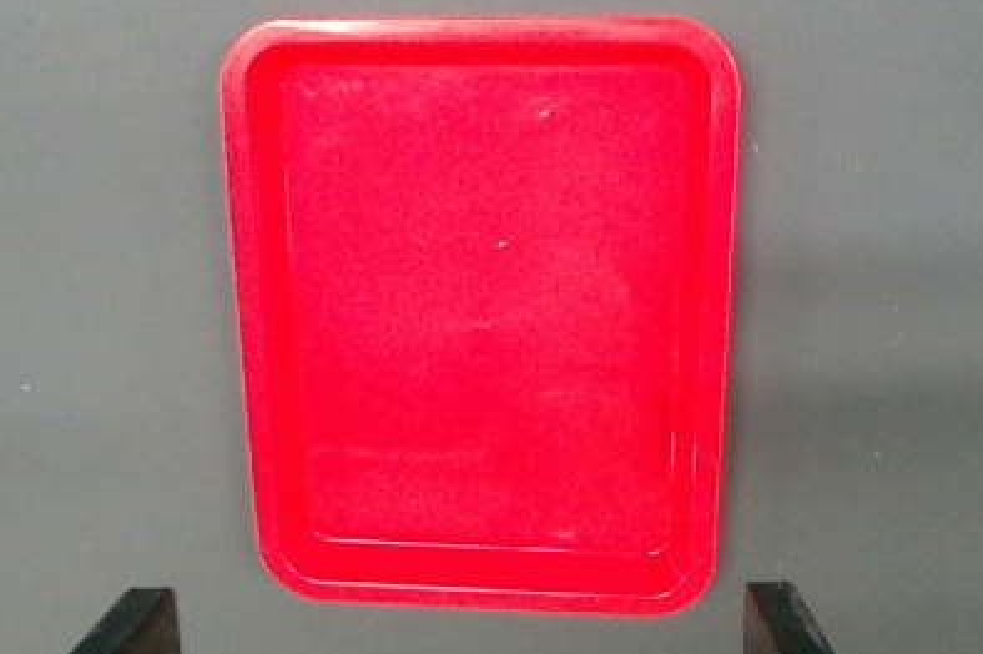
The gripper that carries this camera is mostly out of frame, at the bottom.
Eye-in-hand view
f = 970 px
the empty red tray near (482, 310) distance from fingertips: 381 mm.
